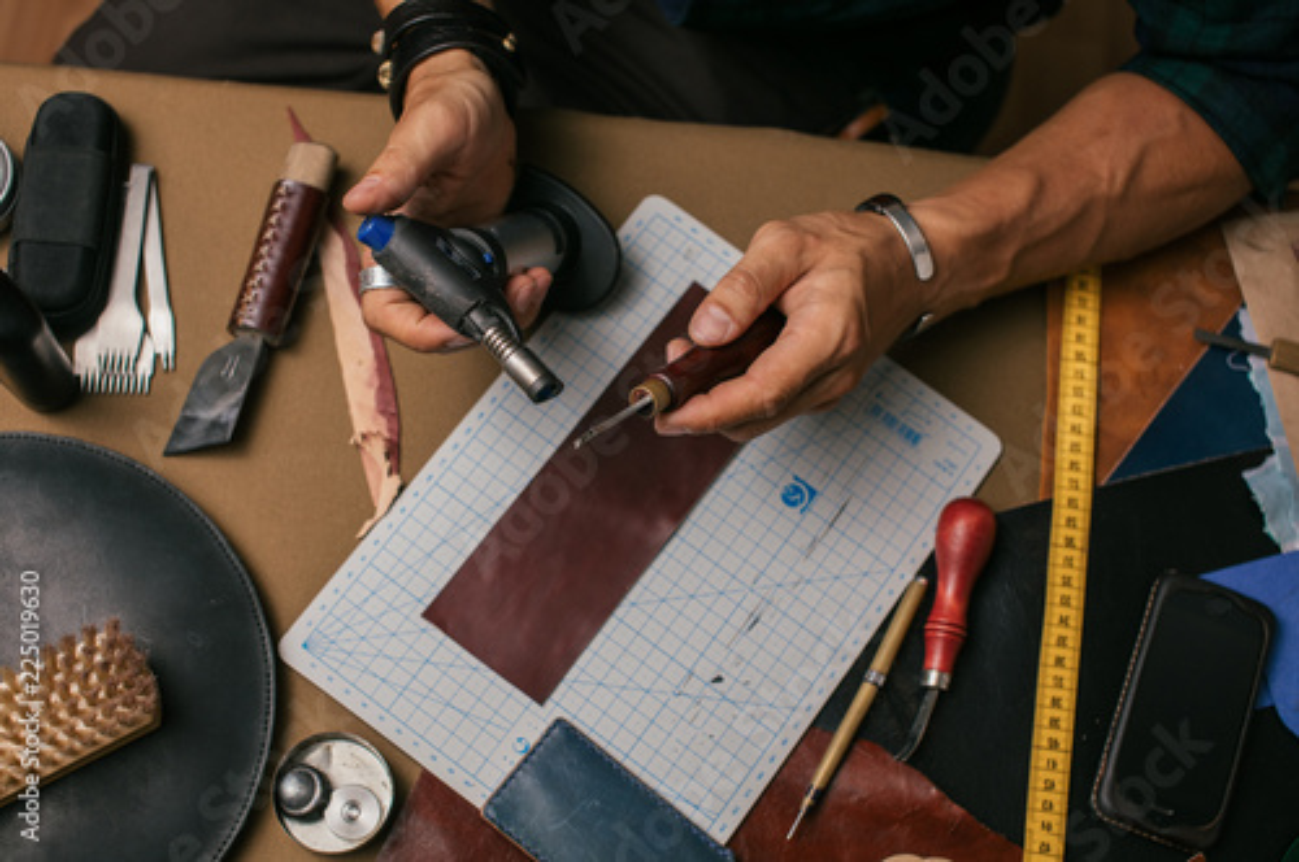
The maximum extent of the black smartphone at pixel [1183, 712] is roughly 12.8 cm.
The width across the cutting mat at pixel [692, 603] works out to 26.4 cm.
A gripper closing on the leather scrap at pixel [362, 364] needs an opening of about 2.4 cm.
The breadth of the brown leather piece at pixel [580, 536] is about 7.0 cm.
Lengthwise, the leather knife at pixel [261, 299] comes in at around 16.5 cm.
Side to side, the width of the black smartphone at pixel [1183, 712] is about 6.2 cm.
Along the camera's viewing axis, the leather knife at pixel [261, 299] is 70.6 cm out.
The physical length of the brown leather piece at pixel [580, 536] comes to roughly 21.4 cm.
